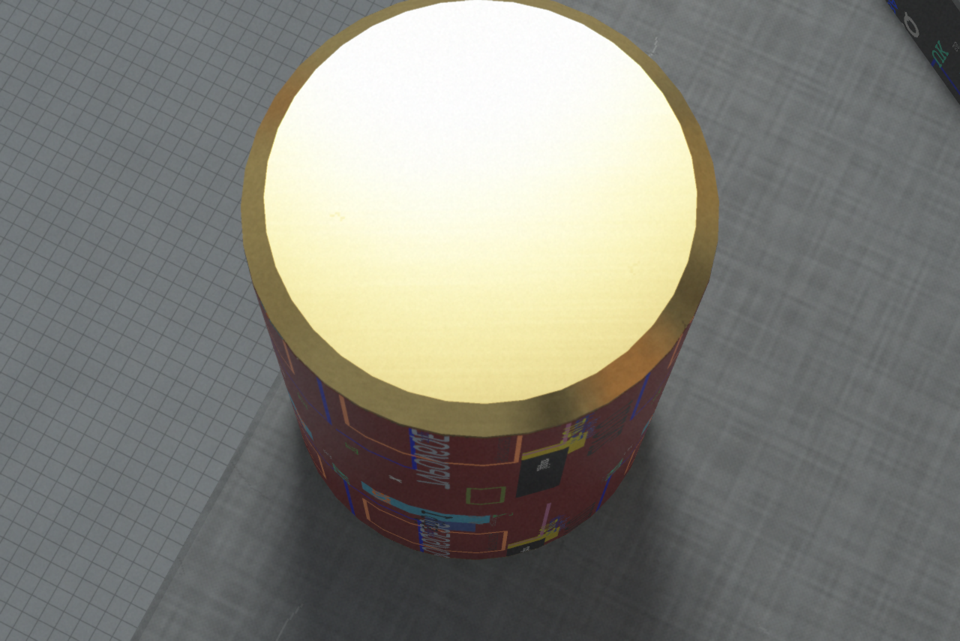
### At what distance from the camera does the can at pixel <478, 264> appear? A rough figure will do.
268 mm.

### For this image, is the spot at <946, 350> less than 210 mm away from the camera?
No.

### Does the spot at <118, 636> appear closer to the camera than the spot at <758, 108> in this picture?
No.

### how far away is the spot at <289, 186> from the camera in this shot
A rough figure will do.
271 mm.

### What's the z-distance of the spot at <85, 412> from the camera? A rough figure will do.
1122 mm.

